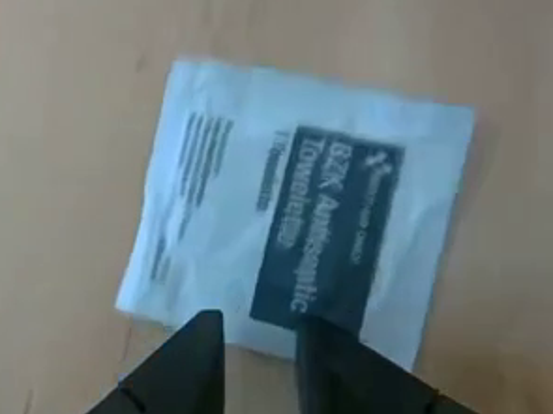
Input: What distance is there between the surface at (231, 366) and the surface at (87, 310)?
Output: approx. 31 millimetres
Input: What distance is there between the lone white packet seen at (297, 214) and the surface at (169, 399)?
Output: approx. 50 millimetres
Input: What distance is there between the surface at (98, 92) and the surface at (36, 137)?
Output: approx. 16 millimetres
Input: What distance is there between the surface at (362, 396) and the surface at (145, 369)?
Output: approx. 29 millimetres
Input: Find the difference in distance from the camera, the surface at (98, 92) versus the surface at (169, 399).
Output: approx. 53 millimetres
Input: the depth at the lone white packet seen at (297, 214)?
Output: approx. 113 millimetres
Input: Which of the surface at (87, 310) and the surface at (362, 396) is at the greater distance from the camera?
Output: the surface at (87, 310)
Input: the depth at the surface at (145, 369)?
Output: approx. 80 millimetres
